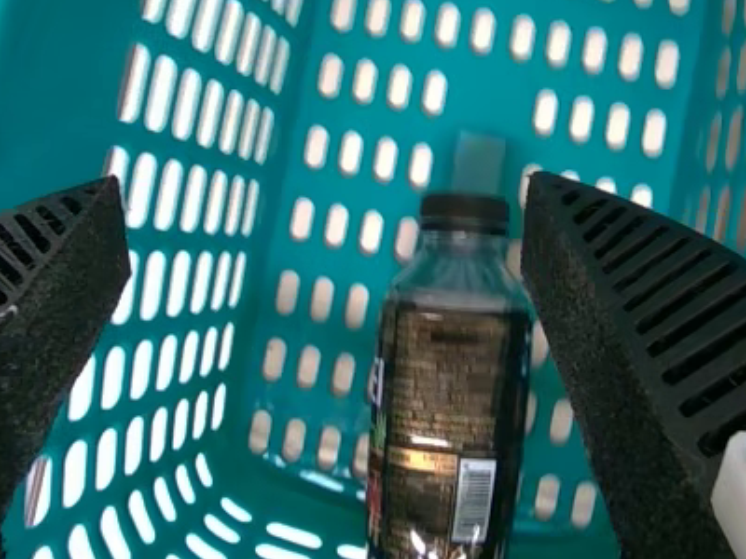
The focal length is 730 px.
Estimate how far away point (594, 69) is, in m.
0.367
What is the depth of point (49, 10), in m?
0.191
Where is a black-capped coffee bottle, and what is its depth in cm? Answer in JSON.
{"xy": [450, 414], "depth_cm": 29.8}
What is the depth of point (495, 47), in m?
0.373
